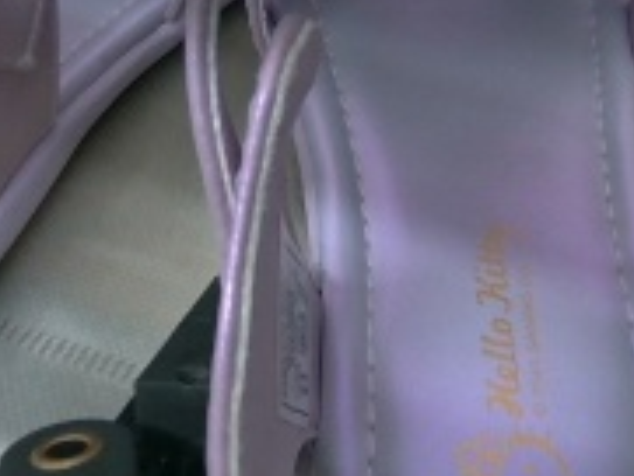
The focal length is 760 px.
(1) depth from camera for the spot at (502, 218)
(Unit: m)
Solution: approx. 0.097 meters
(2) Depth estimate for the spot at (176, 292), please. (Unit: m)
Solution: approx. 0.142 meters
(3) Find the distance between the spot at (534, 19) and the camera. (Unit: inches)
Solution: approx. 4.2 inches
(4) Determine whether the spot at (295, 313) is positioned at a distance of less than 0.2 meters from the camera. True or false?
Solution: true
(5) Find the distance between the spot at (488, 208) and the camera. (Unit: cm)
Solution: approx. 9.7 centimeters
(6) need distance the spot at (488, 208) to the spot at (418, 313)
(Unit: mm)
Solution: approx. 17 millimeters
